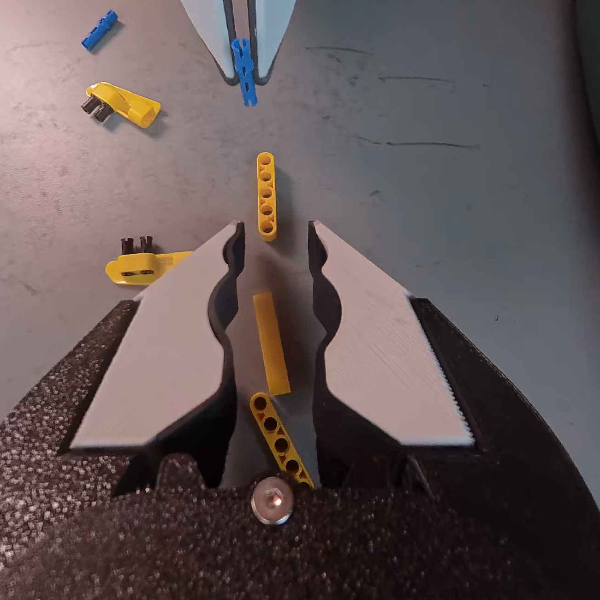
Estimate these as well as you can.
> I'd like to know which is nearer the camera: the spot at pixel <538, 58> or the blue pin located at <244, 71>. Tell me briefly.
The blue pin located at <244, 71> is nearer the lens.
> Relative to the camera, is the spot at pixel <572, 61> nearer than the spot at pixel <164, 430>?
No.
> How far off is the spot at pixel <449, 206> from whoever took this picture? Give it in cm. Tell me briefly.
Its depth is about 16.6 cm.
